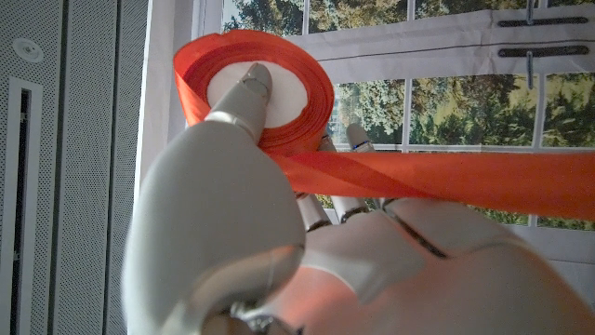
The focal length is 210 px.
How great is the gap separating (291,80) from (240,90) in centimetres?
4.6

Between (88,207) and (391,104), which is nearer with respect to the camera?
(391,104)

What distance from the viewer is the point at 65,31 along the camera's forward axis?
866 millimetres

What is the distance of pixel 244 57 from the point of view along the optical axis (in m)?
0.127

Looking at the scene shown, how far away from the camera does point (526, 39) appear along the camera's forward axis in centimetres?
34.3

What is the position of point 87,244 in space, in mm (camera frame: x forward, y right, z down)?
(950, -942, 301)

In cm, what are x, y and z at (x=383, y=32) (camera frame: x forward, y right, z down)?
(39.6, 17.3, -24.7)

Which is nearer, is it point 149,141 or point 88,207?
point 149,141

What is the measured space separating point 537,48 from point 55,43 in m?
1.481

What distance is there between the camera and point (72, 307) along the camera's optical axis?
0.895m

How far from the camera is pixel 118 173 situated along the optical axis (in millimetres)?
1059

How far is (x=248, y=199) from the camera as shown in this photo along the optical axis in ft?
0.182

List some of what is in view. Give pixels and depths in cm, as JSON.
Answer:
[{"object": "ribbon roll", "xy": [317, 91], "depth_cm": 12.5}]

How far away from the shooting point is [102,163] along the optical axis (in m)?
1.001

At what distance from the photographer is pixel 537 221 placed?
0.340 metres

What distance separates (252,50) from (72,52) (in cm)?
125.9

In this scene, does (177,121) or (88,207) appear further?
(88,207)

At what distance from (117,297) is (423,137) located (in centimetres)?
146.5
